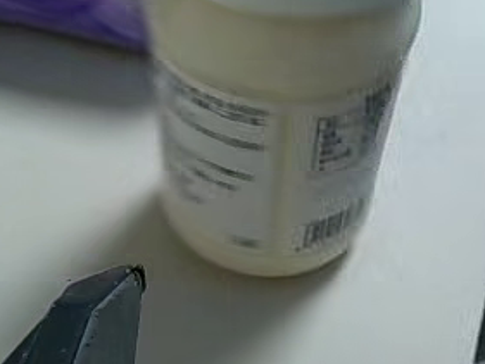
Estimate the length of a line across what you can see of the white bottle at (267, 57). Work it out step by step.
Physical span ≈ 5.1 cm
Edge pixels: (154, 57), (404, 57)
Span in the image = 404 - 154 = 250 px
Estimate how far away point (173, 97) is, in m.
0.143
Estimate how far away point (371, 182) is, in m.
0.175
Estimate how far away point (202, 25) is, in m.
0.126
